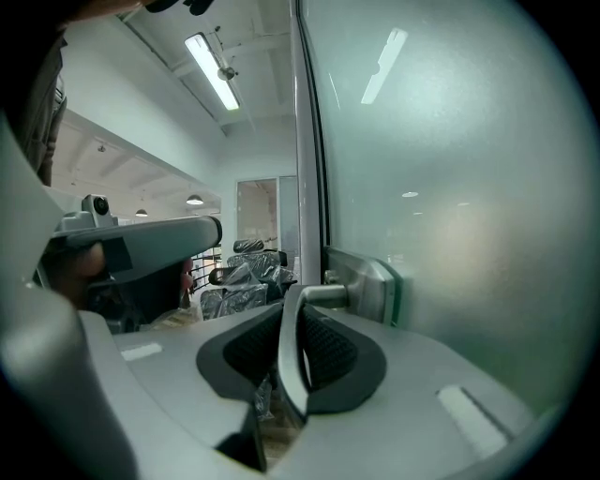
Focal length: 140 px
Find out if pixel (235, 294) is farther than 2.6m from the camera
Answer yes or no.
Answer: no
Which sits further from the lens, pixel (227, 296) or pixel (272, 296)?
Answer: pixel (272, 296)
Range to pixel (267, 261)? No need to be exact.
Answer: 1.7m
Please identify which of pixel (232, 260) and pixel (250, 306) is nearest the camera.
Answer: pixel (250, 306)
